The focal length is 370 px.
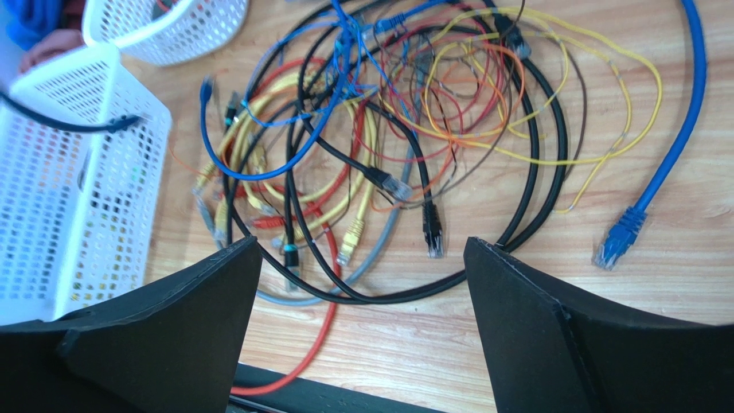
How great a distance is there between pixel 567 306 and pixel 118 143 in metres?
0.47

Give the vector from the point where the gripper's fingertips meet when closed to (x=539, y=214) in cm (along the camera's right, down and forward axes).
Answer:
(13.0, -1.0, 11.9)

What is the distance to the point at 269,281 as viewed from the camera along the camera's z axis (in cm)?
37.2

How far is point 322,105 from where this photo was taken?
37.9cm

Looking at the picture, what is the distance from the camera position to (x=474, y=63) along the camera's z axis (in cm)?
32.2

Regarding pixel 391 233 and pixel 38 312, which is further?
pixel 38 312

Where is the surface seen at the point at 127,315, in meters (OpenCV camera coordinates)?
(-0.047, 0.022, 0.073)

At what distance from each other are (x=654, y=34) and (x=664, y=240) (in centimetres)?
15.1

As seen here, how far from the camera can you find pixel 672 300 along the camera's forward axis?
0.753ft

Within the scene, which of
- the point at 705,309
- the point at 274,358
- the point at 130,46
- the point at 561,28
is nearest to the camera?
the point at 705,309

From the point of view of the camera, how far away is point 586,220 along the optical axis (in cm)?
26.0

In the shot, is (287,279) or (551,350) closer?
(551,350)

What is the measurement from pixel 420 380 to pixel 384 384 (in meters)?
0.03

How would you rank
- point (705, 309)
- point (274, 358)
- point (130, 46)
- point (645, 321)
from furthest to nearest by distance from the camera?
1. point (130, 46)
2. point (274, 358)
3. point (705, 309)
4. point (645, 321)

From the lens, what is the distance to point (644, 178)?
250 mm

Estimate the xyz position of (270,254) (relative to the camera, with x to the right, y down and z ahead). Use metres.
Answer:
(-0.093, 0.050, 0.378)

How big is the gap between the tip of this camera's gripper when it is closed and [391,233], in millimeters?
176

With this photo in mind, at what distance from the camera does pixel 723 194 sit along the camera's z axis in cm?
23.0

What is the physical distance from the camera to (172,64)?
1.746 feet

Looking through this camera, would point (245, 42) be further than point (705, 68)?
Yes

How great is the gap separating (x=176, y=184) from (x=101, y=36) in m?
0.24

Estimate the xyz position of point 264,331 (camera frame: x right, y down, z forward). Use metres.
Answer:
(-0.096, 0.124, 0.361)

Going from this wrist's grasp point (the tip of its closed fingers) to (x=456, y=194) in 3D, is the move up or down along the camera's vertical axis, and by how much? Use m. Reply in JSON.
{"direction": "up", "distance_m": 0.026}

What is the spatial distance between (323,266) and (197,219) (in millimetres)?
206

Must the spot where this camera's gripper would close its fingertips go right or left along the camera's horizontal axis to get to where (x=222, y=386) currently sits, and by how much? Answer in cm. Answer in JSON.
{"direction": "left", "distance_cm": 4.2}

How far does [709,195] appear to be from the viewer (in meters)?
0.23

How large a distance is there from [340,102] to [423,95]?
0.273ft
